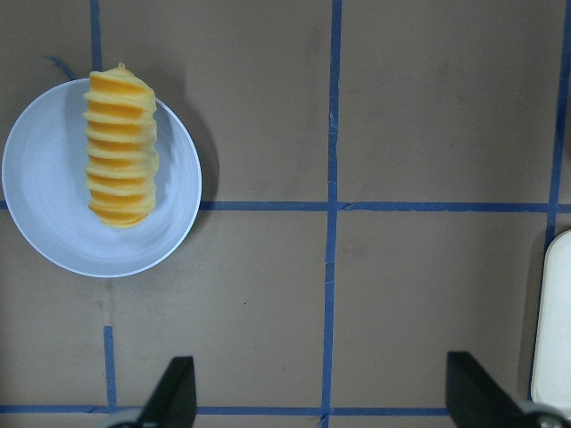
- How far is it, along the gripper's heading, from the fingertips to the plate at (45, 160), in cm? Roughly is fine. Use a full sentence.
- The forward distance from the fingertips along the gripper's axis to the plate at (45, 160) is 29 centimeters.
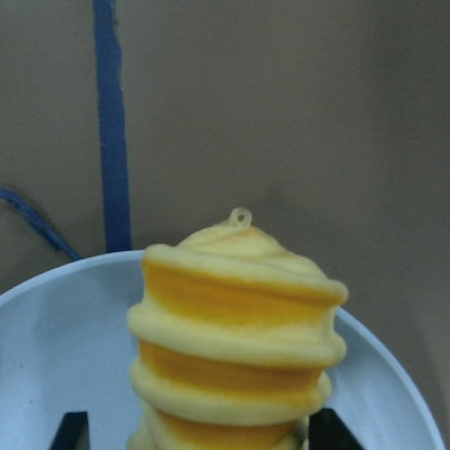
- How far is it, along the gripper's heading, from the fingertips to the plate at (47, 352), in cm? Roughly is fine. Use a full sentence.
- The forward distance from the fingertips along the gripper's axis to the plate is 3 centimeters.
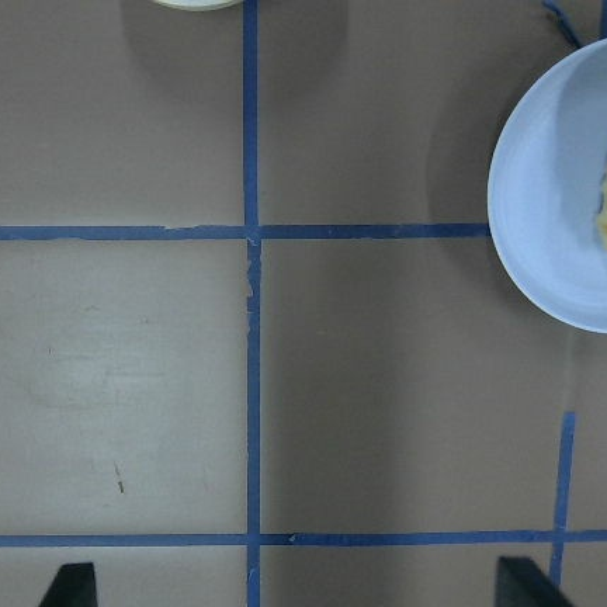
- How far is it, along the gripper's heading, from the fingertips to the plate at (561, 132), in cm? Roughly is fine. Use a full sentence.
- The forward distance from the fingertips along the gripper's axis to the plate at (561, 132) is 32 centimeters.
